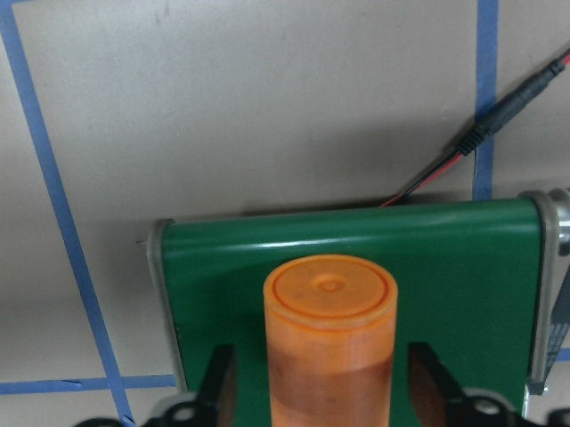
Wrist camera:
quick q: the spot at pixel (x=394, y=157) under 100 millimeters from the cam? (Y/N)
N

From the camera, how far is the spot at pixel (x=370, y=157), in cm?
22.5 centimeters

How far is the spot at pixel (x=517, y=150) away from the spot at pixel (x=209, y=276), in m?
0.172 meters

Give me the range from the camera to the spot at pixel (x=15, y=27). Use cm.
21.1 centimeters

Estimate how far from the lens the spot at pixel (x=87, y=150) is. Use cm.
23.1 centimeters

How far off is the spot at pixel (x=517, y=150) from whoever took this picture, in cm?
21.9 centimeters

